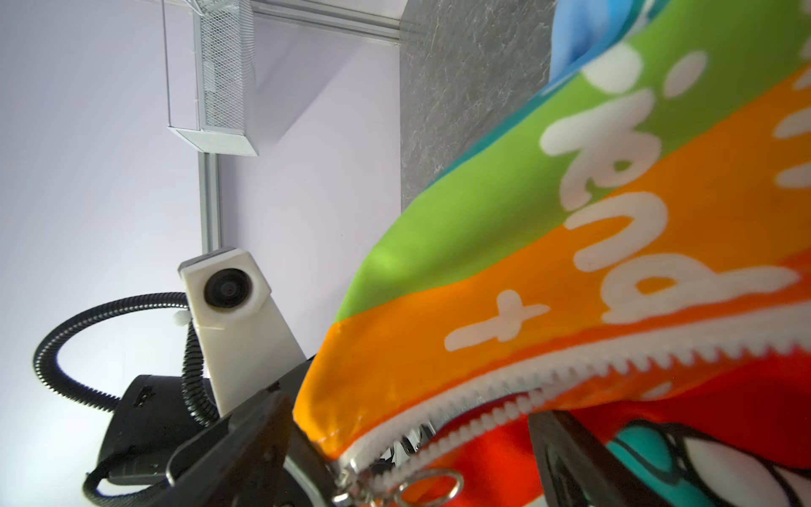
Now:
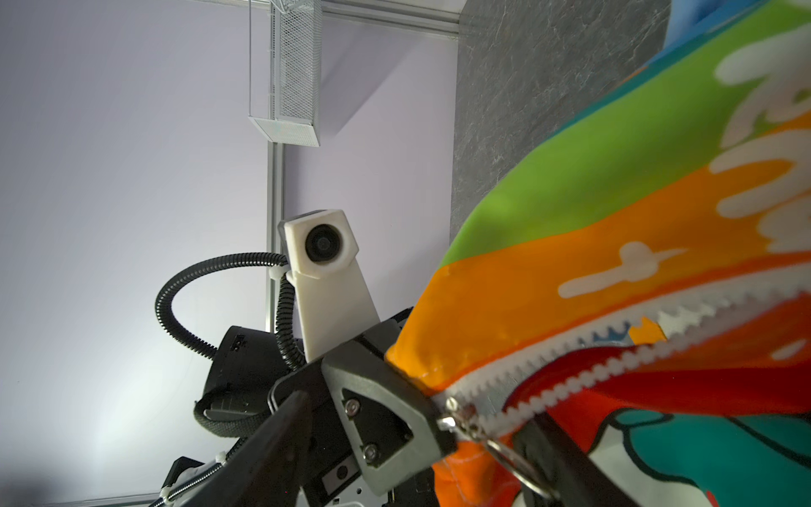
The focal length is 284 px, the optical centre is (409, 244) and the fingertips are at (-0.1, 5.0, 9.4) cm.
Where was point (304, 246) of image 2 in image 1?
[202, 295]
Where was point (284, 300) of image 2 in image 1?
[191, 350]
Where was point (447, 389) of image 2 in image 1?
[341, 456]
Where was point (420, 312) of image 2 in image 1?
[315, 372]
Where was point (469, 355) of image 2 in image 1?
[363, 417]
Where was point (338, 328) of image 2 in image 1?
[253, 377]
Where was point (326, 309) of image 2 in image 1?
[238, 358]
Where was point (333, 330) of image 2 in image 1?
[248, 380]
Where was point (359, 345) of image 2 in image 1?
[270, 399]
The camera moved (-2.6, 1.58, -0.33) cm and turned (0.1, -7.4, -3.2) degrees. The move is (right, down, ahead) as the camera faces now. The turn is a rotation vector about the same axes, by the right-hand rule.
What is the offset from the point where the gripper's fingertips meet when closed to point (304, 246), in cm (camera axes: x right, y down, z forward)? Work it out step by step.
Match in image 1: (202, 295)
Lens distortion: small
Corrected for the turn = (202, 295) rotated by (-0.1, 7.4, 3.2) degrees = (251, 282)
Parallax in x = 251 - 304 = -53 px
Pixels from centre = 251 - 409 = -158 px
Depth = (focal length × move right - pixels from centre × move ahead) / parallax = (284 × (-2.6) - (-158) × (-0.33)) / (-53) = (-738.4 - 52.14) / (-53) = -790.54 / (-53) = 14.9 cm
Right of the camera = (x - centre x) × depth / focal length = (304 - 409) × 14.9 / 284 = -5.5 cm
Down from the camera = (y - centre y) × depth / focal length = (246 - 244) × 14.9 / 284 = 0.1 cm
From the fingertips = (right, down, depth) - fingertips = (-5.5, 0.1, 14.9) - (-0.1, 5.0, 9.4) = (-5.4, -4.9, 5.5) cm
Between the fingers? no
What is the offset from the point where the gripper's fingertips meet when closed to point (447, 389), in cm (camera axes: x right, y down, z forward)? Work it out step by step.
Match in image 1: (341, 456)
Lens distortion: small
Corrected for the turn = (341, 456) rotated by (-0.1, 7.4, 3.2) degrees = (367, 449)
Parallax in x = 367 - 447 = -80 px
Pixels from centre = 367 - 409 = -42 px
Depth = (focal length × move right - pixels from centre × move ahead) / parallax = (284 × (-2.6) - (-42) × (-0.33)) / (-80) = (-738.4 - 13.86) / (-80) = -752.26 / (-80) = 9.4 cm
Right of the camera ≈ 1.3 cm
Down from the camera ≈ 4.5 cm
From the fingertips = (right, down, depth) - fingertips = (1.3, 4.5, 9.4) - (-0.1, 5.0, 9.4) = (1.4, -0.5, 0.0) cm
Between the fingers? yes
